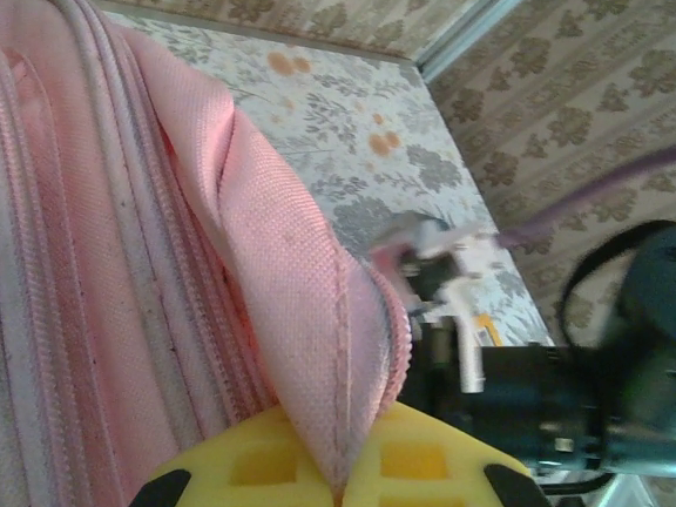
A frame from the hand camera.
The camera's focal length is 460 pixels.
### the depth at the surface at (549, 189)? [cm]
About 80 cm.

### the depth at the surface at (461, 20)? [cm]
About 83 cm.

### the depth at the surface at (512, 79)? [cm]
About 81 cm.

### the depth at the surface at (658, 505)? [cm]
About 74 cm.

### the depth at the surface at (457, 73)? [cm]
About 89 cm.

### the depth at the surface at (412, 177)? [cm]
About 70 cm.

